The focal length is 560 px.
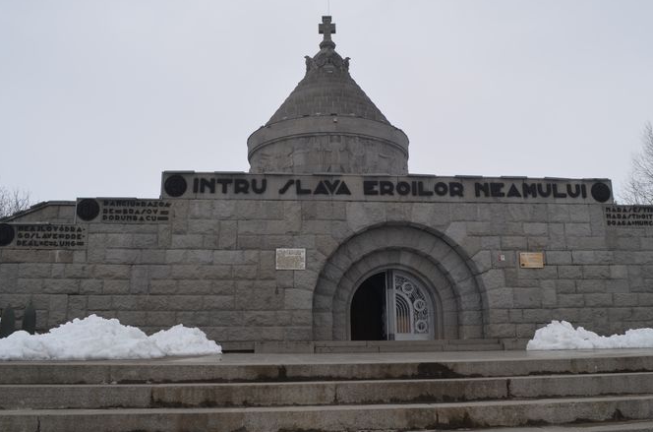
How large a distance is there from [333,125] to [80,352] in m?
11.0

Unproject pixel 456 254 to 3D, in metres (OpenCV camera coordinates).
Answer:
(3.26, 0.96, 13.95)

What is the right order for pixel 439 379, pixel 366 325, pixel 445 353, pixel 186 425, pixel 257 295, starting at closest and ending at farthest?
pixel 186 425 < pixel 439 379 < pixel 445 353 < pixel 257 295 < pixel 366 325

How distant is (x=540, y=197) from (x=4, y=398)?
1211cm

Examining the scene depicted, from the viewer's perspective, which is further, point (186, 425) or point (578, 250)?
point (578, 250)

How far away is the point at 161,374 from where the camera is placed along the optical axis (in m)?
6.81

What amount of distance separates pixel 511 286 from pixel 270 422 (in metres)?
9.25

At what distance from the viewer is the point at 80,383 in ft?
22.1

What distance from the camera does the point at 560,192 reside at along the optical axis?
1416cm

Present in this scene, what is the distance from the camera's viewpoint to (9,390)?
251 inches

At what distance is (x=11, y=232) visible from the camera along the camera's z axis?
12908 millimetres

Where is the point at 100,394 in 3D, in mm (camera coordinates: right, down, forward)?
(-2506, 1977, 6335)

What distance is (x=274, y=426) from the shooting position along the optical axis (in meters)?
5.82

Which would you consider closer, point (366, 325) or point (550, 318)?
point (550, 318)

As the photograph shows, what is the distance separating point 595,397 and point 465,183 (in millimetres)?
7931

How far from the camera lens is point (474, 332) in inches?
537

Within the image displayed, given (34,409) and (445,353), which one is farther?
(445,353)

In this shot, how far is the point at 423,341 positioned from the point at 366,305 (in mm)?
5643

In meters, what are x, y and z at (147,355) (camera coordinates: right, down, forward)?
(-2.87, 2.24, 9.10)

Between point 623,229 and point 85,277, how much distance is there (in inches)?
518

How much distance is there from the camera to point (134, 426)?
5796 millimetres

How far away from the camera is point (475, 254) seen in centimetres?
1366

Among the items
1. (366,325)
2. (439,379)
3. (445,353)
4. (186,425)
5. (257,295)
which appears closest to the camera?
(186,425)
